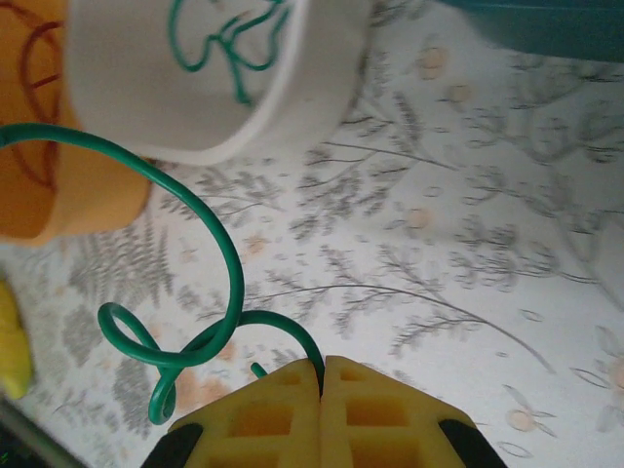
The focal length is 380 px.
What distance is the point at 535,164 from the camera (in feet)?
0.466

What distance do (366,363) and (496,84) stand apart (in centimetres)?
13.4

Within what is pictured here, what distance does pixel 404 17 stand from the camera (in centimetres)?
16.8

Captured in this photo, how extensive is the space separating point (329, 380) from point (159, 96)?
0.220 metres

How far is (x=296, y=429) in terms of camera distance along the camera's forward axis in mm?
62

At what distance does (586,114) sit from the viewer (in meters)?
0.133

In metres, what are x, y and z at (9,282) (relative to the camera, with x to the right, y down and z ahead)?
(-0.351, 0.056, 0.433)

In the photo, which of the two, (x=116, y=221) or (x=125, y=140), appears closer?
(x=125, y=140)

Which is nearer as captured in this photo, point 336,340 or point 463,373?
point 463,373

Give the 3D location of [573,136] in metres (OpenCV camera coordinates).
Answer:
(0.093, -0.035, 0.135)

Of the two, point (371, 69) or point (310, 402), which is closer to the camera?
point (310, 402)

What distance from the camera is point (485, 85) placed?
5.95 inches

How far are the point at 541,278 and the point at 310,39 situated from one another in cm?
11.9

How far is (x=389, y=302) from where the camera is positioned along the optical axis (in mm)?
176

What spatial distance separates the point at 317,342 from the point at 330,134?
4.16 inches

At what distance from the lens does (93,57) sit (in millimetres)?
208

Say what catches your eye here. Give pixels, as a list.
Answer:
- green cable (237, 278)

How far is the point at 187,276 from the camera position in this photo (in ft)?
0.839
